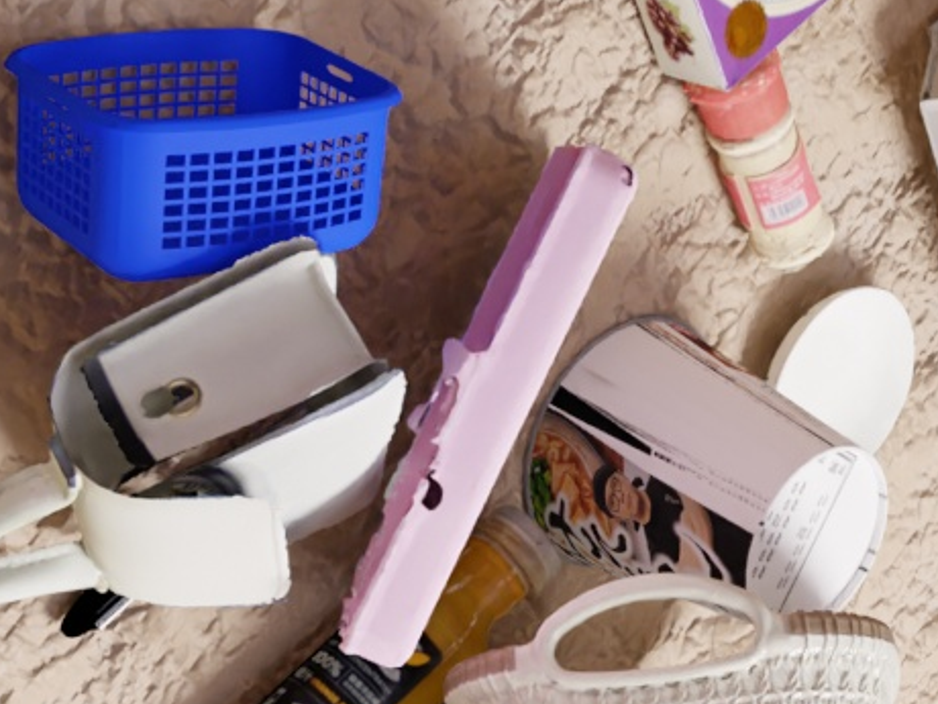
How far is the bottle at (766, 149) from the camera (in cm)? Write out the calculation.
Edges: (735, 85), (802, 268)
Physical size ~ 8.6 cm
Size in pixels = sqrt((802 - 735)**2 + (268 - 85)**2) = 195 px
Focal length ~ 1870 px
Distance from the camera = focal length * physical size / size in pixels = 1870 * 8.6 / 195 = 82.5 cm
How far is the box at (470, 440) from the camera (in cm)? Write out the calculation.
Edges: (602, 150), (355, 657)
Physical size ~ 21.5 cm
Size in pixels = sqrt((602 - 355)**2 + (657 - 150)**2) = 564 px
Distance from the camera = focal length * physical size / size in pixels = 1870 * 21.5 / 564 = 71.3 cm
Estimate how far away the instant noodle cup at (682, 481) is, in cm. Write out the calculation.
Edges: (551, 391), (861, 587)
Physical size ~ 16.2 cm
Size in pixels = sqrt((861 - 551)**2 + (587 - 391)**2) = 367 px
Distance from the camera = focal length * physical size / size in pixels = 1870 * 16.2 / 367 = 82.5 cm
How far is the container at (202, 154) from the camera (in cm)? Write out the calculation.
Edges: (16, 139), (401, 99)
Physical size ~ 12.8 cm
Size in pixels = sqrt((401 - 16)**2 + (139 - 99)**2) = 387 px
Distance from the camera = focal length * physical size / size in pixels = 1870 * 12.8 / 387 = 61.9 cm
